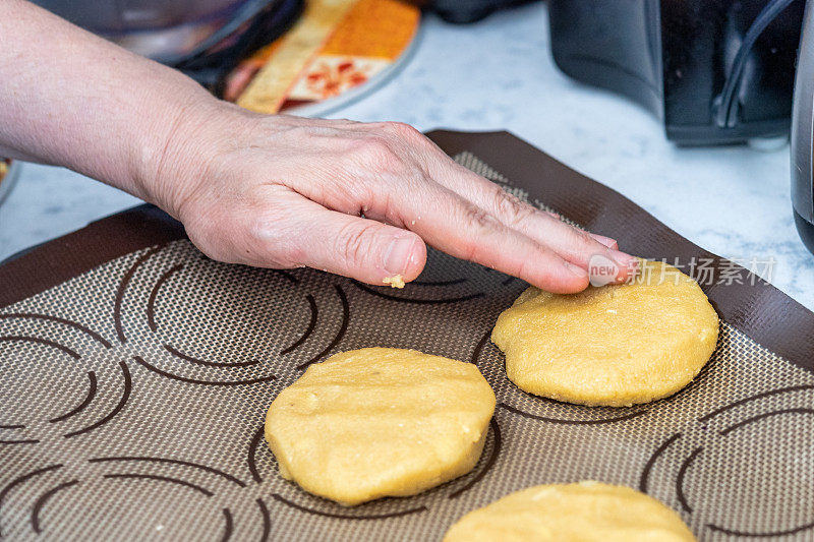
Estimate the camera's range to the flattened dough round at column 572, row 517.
42.0 cm
